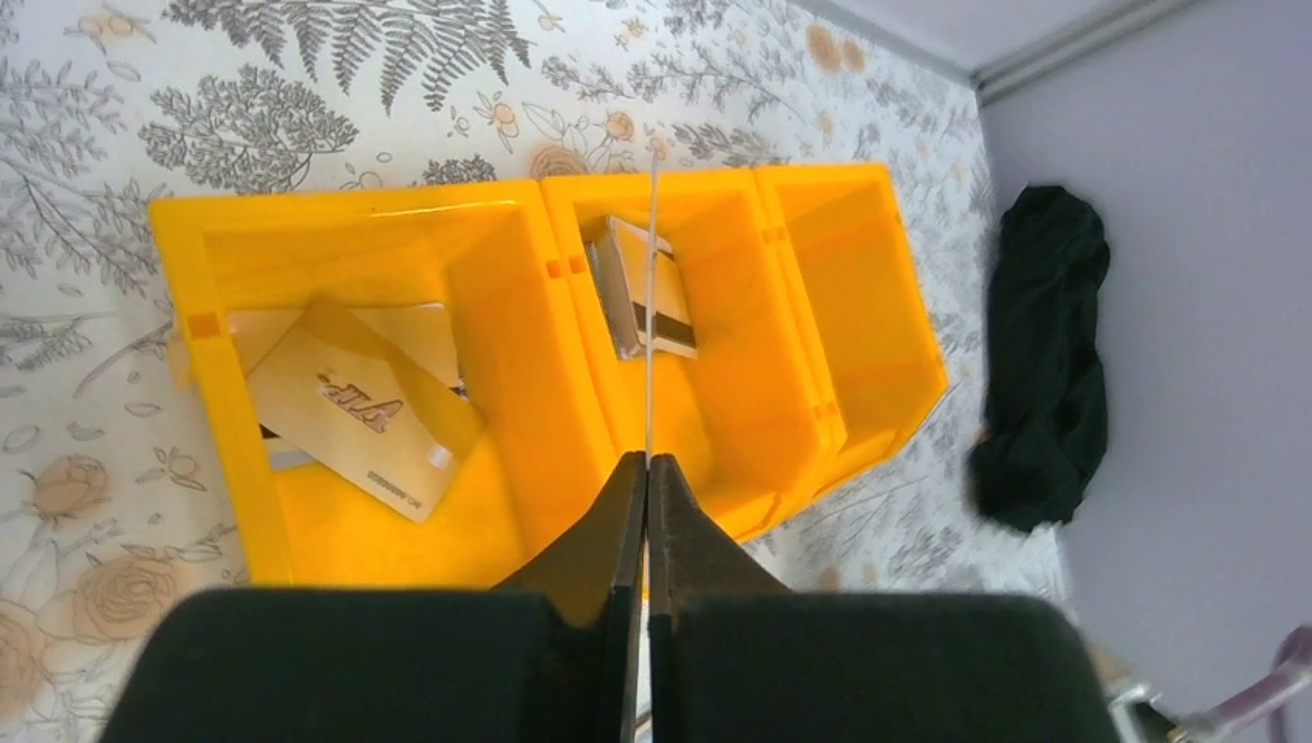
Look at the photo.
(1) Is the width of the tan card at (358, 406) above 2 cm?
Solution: yep
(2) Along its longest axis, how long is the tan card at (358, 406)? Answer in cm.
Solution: 8.4
